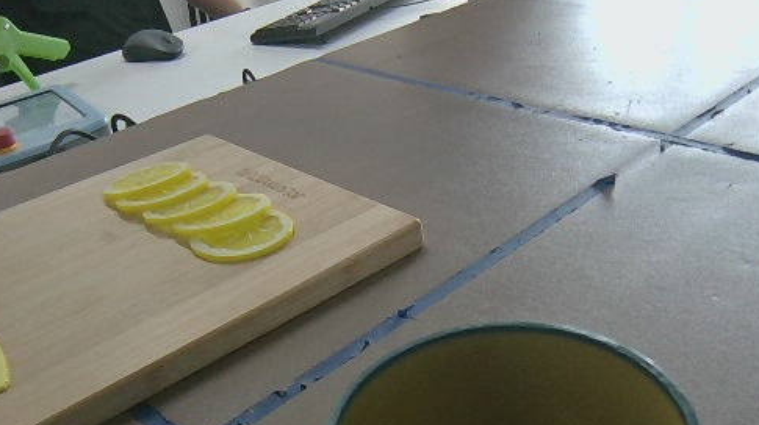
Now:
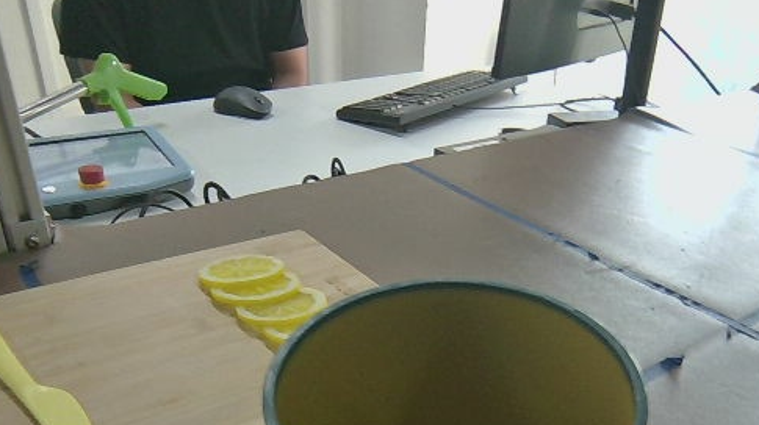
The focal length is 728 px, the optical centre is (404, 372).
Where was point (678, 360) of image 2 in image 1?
[611, 179]
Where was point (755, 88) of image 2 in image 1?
out of view
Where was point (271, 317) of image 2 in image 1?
[179, 214]
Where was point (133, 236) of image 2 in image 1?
[34, 175]
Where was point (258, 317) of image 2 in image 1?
[166, 216]
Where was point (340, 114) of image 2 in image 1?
[254, 39]
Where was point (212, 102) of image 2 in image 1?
[120, 53]
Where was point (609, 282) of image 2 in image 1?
[535, 124]
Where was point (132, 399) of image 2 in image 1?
[40, 314]
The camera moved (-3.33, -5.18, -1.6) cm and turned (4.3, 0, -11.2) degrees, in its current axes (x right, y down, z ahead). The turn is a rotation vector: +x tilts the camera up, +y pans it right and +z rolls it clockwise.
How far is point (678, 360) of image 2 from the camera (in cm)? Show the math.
Match in image 1: (611, 179)
Lens distortion: small
Corrected for the turn = (611, 179) rotated by (-4.3, 0, 11.2) degrees = (636, 279)
Parallax in y = 279 - 360 = -81 px
Pixels from centre = 279 - 372 = -93 px
Depth = (focal length · move down - pixels from centre · move ahead) / parallax = (728 · (-5.18) - (-93) · (-1.6)) / (-81) = (-3771.04 - 148.8) / (-81) = -3919.84 / (-81) = 48.4 cm
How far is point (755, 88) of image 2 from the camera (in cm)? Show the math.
Match in image 1: out of view, so can't triangulate
Depth by eye ≈ 119.1 cm
